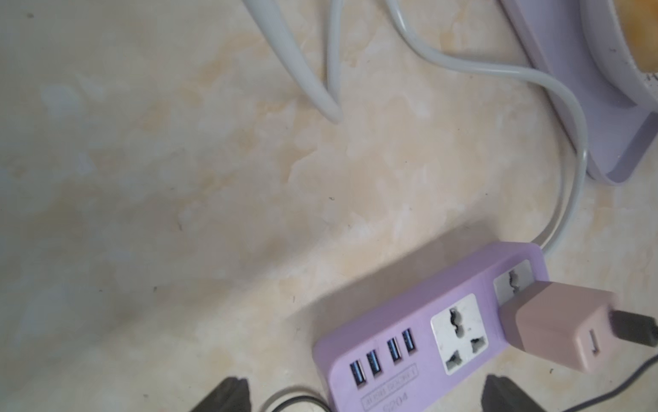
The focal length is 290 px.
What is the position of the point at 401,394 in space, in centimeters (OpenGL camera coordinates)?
(3.8, -9.1, -14.3)

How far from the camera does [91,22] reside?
0.13 meters

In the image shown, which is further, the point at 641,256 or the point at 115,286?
the point at 641,256

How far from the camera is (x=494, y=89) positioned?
209 mm

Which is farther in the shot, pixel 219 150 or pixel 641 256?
pixel 641 256

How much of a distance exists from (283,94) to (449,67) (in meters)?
0.11

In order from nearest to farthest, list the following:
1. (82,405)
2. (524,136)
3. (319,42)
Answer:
(82,405) < (319,42) < (524,136)

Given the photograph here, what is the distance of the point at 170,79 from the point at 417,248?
0.16 metres

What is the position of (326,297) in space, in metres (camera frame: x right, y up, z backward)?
(-0.001, -0.049, -0.161)

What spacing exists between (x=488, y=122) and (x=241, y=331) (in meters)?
0.21

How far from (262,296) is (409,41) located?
169 mm

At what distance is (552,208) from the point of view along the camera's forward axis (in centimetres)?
22.5

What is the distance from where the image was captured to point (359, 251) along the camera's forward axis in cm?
16.9

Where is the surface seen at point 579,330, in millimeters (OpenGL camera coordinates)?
(122, -57, -129)

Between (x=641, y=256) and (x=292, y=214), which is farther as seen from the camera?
(x=641, y=256)

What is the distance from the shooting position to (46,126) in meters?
0.13

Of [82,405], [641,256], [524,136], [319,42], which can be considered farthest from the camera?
[641,256]

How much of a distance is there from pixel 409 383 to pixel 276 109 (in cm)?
15.2

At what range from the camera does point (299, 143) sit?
0.526ft

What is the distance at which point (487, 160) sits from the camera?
0.20m

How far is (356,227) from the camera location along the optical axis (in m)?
0.17

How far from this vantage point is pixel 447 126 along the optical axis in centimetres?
19.4

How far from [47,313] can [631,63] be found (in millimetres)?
367
